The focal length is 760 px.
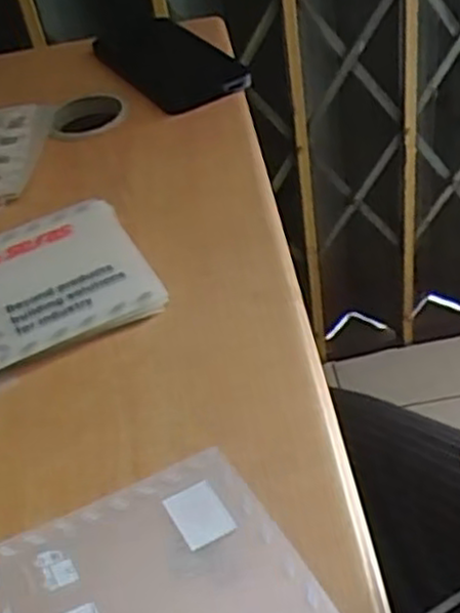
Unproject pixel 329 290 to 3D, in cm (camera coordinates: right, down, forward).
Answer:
(17.4, -2.8, 132.1)

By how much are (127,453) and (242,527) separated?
0.219 ft

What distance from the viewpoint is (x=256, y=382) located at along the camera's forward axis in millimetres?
368

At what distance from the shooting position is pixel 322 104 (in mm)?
1044

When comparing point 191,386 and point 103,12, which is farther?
point 103,12

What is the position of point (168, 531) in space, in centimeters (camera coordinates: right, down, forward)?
(-2.5, 9.0, 31.0)

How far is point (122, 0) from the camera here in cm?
92.4

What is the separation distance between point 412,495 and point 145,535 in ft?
0.932

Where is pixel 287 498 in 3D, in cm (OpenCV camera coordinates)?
(2.4, 7.9, 31.7)

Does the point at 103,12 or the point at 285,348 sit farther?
the point at 103,12

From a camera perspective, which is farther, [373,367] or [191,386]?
[373,367]

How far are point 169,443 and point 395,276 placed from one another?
1037 mm

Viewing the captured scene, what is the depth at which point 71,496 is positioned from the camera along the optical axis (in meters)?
0.333

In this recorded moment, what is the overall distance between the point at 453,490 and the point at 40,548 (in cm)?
33.0

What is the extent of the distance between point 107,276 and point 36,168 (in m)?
0.133

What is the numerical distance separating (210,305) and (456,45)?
0.788m

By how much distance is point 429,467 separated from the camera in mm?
553

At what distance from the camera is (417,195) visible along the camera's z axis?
1.201m

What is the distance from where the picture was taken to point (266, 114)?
1.026 m

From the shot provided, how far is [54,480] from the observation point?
33.8 centimetres

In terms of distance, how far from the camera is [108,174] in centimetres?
51.3

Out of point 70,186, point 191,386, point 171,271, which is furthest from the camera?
point 70,186

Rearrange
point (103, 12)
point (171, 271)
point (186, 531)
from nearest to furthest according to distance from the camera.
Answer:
point (186, 531) → point (171, 271) → point (103, 12)
